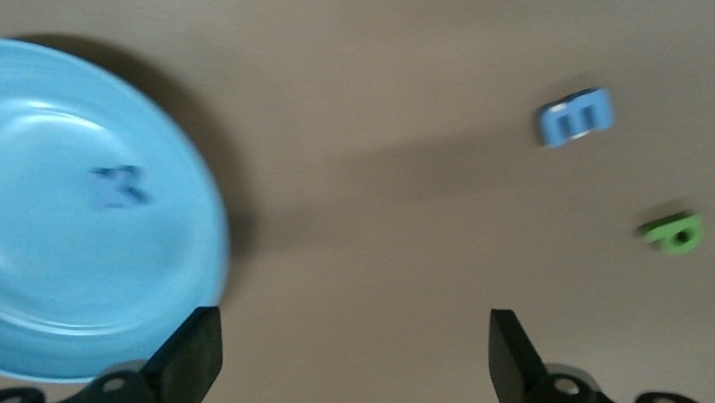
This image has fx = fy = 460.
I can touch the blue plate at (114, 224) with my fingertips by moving 146 millimeters left, 17 millimeters up and 102 millimeters forward.
